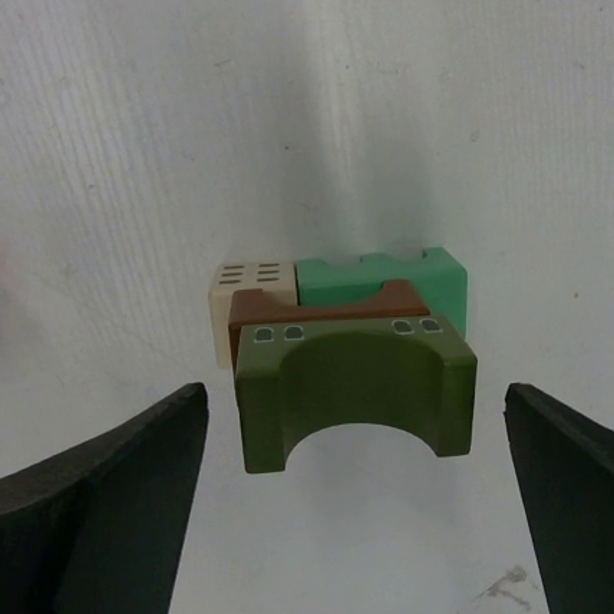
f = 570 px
Query: Of the dark olive-green arch block at (307, 378) or the light green block at (438, 277), which would a left-moving sweep hit last?
a. the light green block b. the dark olive-green arch block
Result: b
Query: If this shot were displayed unmirrored, unlike a selfie preview, is the light green block at (438, 277) on the right or left of the dark olive-green arch block at (307, 378)?
a. left b. right
Result: b
